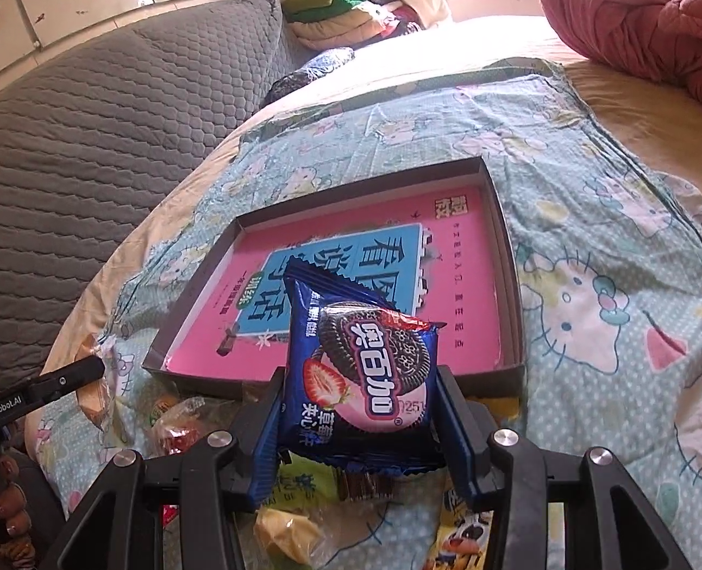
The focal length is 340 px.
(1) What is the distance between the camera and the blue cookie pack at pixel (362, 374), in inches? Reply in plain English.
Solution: Close to 3.8 in.
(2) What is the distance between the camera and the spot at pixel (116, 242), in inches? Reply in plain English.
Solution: Close to 24.6 in.
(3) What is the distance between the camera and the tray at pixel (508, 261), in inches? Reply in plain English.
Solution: Close to 7.7 in.
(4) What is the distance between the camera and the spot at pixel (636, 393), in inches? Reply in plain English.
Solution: Close to 4.8 in.
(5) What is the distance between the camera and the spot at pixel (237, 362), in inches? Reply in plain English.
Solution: Close to 10.1 in.
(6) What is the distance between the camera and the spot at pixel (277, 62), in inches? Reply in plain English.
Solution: Close to 48.9 in.
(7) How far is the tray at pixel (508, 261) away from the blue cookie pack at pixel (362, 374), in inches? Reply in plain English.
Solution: Close to 5.7 in.
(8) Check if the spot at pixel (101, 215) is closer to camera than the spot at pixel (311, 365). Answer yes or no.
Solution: No.
